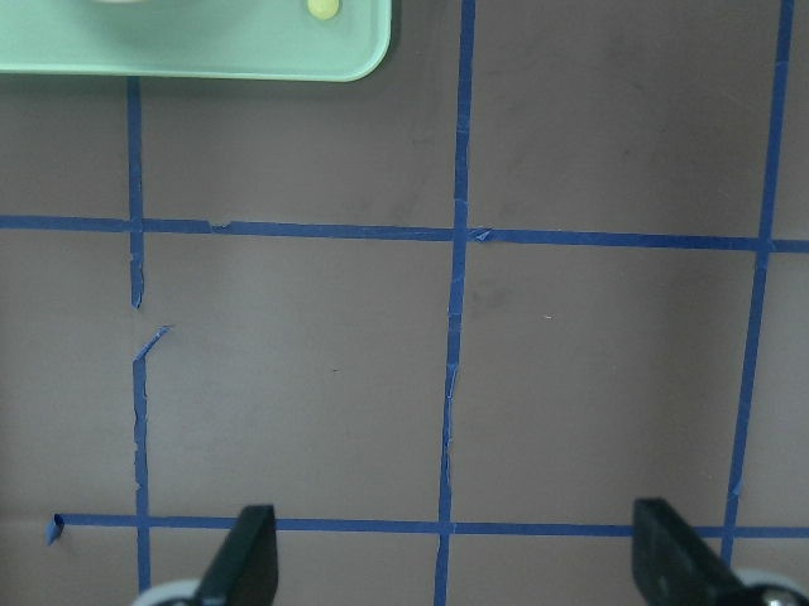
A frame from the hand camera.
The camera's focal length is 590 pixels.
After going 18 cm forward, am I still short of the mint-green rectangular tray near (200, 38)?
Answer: Yes.
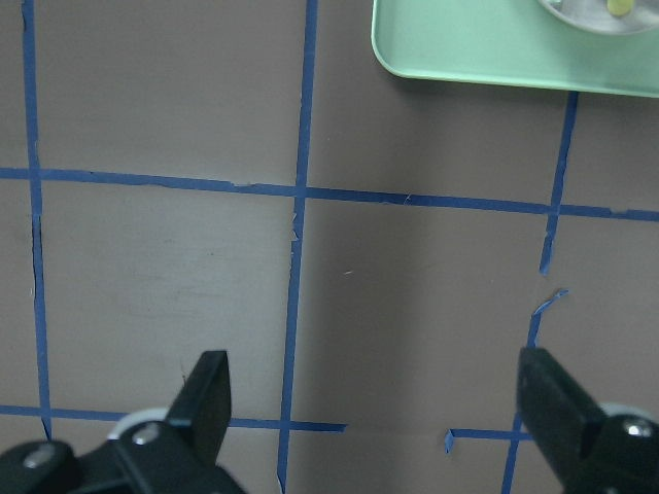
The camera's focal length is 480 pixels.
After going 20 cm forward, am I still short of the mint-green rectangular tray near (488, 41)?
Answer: Yes.
